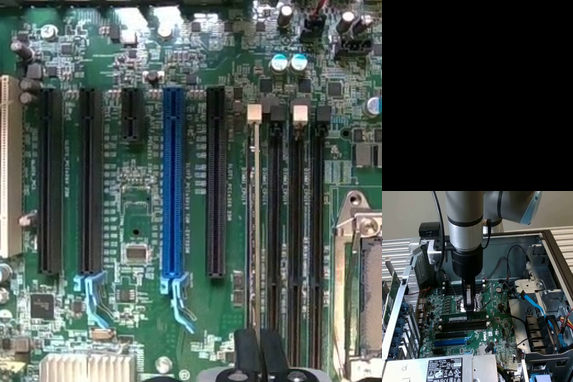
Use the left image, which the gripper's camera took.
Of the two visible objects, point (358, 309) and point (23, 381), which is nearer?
point (358, 309)

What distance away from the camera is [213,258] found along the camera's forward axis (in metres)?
0.207

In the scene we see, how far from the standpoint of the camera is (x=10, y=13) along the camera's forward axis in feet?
0.728

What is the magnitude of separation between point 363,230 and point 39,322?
0.167m

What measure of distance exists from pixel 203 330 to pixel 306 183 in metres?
0.088

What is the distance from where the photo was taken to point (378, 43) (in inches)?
7.99

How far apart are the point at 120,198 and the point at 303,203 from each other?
0.090m

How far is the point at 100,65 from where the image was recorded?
21.8cm

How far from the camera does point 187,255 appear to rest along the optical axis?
21.5 centimetres

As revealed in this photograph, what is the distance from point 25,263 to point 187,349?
3.60 inches

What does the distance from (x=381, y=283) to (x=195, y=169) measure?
4.17 inches

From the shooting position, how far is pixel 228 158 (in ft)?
0.695

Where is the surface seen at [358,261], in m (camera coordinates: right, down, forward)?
(0.082, 0.035, 0.205)

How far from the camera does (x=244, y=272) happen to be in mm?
212

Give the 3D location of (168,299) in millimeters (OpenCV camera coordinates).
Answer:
(-11, 54, 216)

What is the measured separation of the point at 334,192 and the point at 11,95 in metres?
0.161

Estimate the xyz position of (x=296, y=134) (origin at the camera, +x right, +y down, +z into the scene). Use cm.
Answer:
(5.0, -2.7, 20.0)

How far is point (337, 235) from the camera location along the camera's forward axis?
20.4 cm

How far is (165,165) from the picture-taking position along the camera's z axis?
20.8 cm
